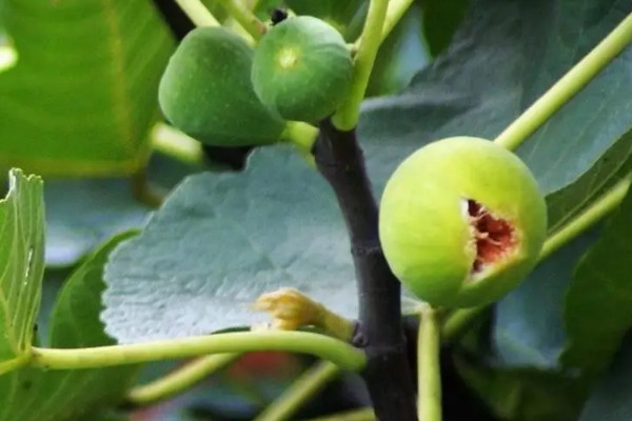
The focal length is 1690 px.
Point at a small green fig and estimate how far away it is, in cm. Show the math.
Pixel: (461, 221)
Edges: (430, 303), (493, 143)
Span in pixels = √((493 - 430)² + (303 - 143)²) = 172 px
True span ≈ 4.0 cm
Distance = focal length × true span / span in pixels = 1690 × 4.0 / 172 = 39.3 cm
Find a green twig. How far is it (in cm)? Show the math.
Pixel: (198, 349)
Edges: (34, 356), (362, 353)
Span in pixels = √((362 - 34)² + (356 - 353)²) = 328 px
True span ≈ 8.5 cm
Distance = focal length × true span / span in pixels = 1690 × 8.5 / 328 = 43.8 cm
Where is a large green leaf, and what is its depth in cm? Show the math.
Pixel: (230, 252)
Edges: (105, 302), (335, 207)
Span in pixels = √((335 - 105)² + (302 - 207)²) = 249 px
True span ≈ 7.7 cm
Distance = focal length × true span / span in pixels = 1690 × 7.7 / 249 = 52.3 cm
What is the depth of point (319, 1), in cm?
54.9
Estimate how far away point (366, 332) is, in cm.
46.4
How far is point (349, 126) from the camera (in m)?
0.428
